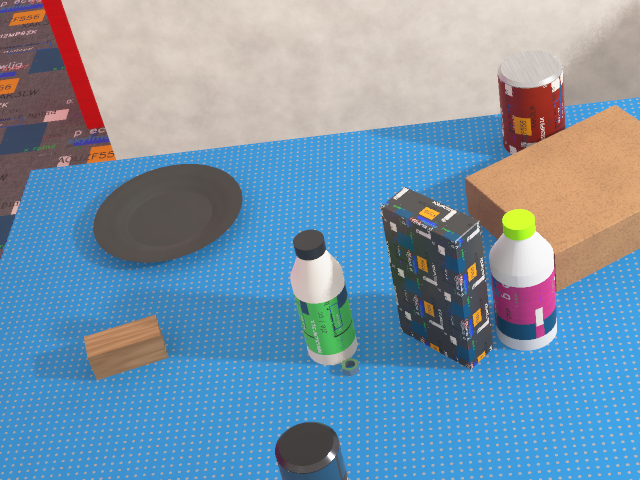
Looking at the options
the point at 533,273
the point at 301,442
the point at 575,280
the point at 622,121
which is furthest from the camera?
the point at 622,121

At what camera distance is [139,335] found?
1239mm

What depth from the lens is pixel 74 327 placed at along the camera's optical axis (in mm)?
1317

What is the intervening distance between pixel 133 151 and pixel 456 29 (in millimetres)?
572

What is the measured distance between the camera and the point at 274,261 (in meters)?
1.345

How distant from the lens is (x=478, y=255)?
3.613 feet

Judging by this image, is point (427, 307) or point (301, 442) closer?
point (301, 442)

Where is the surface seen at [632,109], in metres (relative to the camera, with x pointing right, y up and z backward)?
(0.381, 0.159, -1.448)

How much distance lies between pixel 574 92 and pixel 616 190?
0.656 metres

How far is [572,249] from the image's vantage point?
1209mm

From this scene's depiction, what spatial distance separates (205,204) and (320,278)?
1.116 ft

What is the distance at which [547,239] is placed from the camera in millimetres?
1218

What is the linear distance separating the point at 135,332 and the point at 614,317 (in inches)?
19.35

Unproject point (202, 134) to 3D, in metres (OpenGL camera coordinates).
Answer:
(-0.193, 0.173, -1.954)

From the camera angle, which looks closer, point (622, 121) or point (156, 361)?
point (156, 361)

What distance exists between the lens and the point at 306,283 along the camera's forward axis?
1.142 metres

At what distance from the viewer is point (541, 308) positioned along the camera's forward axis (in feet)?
3.759
